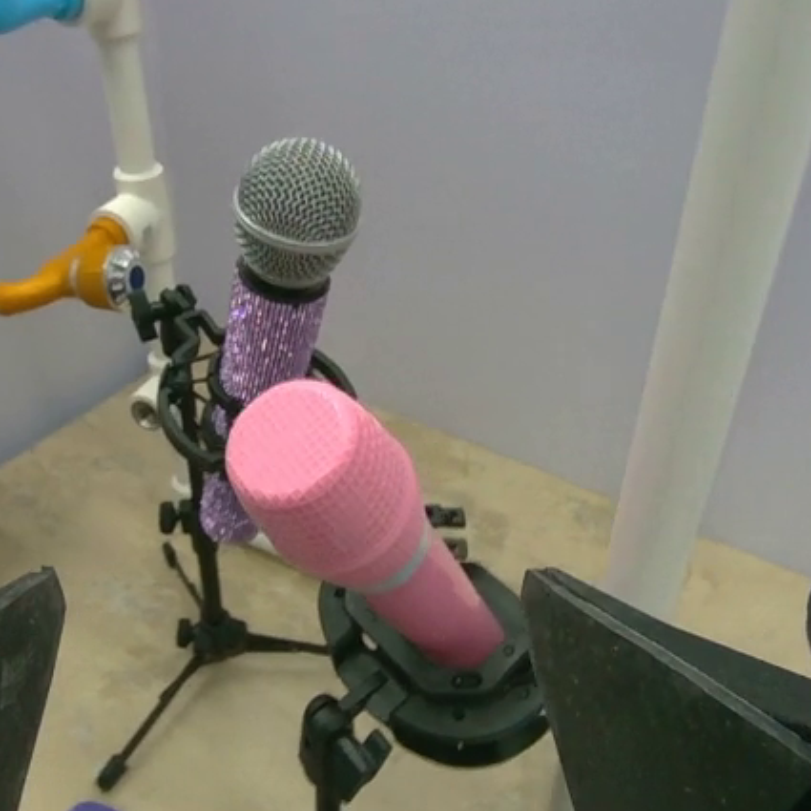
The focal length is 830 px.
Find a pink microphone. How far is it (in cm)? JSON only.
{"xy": [350, 510], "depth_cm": 20.6}
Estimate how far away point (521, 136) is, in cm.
65.8
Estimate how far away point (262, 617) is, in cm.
65.3
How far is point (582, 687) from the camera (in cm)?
11.5
